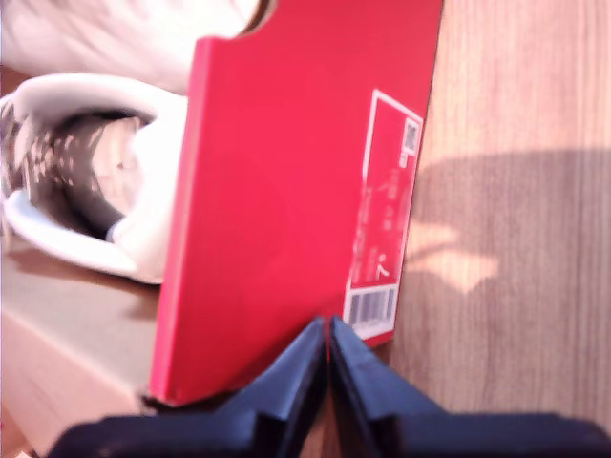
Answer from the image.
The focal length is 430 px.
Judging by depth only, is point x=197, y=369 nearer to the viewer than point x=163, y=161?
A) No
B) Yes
B)
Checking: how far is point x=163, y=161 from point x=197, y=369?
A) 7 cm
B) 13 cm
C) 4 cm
A)
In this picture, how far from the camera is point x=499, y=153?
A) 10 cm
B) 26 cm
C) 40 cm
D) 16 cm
D)
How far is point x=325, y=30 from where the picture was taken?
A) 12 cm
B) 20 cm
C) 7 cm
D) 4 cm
A)
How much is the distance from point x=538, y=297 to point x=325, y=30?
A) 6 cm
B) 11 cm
B)
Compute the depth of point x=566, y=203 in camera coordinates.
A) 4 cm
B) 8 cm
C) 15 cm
C)
